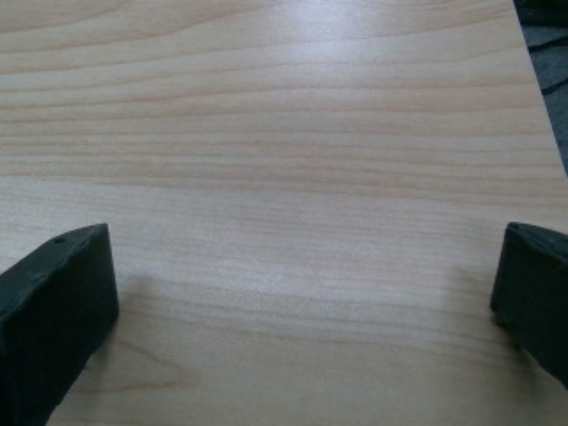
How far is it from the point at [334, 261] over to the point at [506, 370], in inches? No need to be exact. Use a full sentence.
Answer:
The actual distance between the point at [334, 261] and the point at [506, 370] is close to 2in.
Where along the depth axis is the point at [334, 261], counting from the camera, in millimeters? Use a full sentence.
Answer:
Looking through the camera, the point at [334, 261] is about 104mm away.
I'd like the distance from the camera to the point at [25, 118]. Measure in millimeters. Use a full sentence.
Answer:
The depth of the point at [25, 118] is 123mm.
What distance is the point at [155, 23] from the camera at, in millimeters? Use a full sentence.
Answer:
In this image, the depth of the point at [155, 23] is roughly 144mm.
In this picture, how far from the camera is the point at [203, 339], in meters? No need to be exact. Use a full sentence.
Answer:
From the lens, the point at [203, 339] is about 0.09m away.
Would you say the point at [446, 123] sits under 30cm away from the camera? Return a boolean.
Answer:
true
